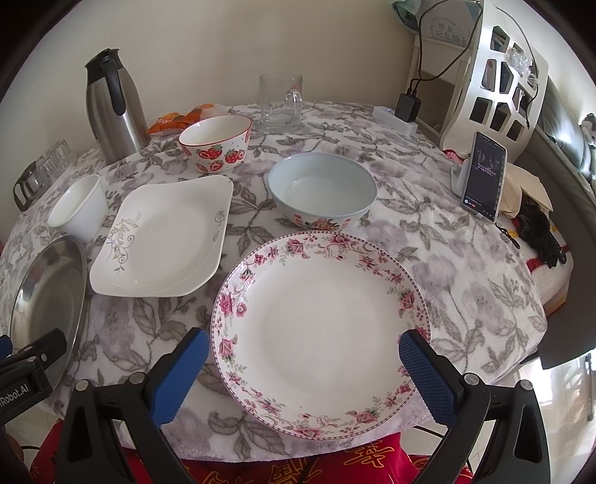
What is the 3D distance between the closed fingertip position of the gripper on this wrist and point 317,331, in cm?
6.3

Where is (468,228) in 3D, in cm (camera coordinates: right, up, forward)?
(24.8, 5.2, 27.5)

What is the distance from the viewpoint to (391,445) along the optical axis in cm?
17.4

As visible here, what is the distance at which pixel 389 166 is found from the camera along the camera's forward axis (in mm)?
335

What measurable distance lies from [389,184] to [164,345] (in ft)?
1.133

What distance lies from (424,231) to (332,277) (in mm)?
146

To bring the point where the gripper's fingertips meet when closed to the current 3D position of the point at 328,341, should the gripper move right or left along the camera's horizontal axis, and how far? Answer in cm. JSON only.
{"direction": "right", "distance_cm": 2.1}

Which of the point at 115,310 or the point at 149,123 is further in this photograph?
the point at 149,123

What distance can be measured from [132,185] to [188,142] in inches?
5.02

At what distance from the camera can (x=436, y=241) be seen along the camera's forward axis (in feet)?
0.834

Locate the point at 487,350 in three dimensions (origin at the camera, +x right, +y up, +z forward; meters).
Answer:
(0.205, -0.097, 0.179)

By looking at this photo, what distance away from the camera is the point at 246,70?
43.4 cm

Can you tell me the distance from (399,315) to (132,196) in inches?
13.89

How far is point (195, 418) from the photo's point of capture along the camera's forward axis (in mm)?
140

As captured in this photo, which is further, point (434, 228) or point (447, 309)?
point (434, 228)

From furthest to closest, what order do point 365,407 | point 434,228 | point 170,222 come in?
point 434,228, point 170,222, point 365,407

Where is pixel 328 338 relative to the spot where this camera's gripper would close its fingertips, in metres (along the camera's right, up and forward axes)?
(0.021, -0.028, 0.056)

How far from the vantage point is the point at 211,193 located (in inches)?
10.00

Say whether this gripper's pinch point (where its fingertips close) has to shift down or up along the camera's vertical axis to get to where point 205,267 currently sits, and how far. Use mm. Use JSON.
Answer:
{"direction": "up", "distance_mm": 32}

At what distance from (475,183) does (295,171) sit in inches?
11.56

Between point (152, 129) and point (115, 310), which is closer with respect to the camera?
point (115, 310)

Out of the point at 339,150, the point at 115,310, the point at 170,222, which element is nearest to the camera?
the point at 115,310

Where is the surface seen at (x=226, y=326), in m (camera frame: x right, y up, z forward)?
(-0.060, -0.051, 0.171)

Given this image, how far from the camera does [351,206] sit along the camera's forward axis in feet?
0.785

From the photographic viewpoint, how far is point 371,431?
143mm

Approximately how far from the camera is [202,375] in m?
0.163

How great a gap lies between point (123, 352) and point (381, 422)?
234 millimetres
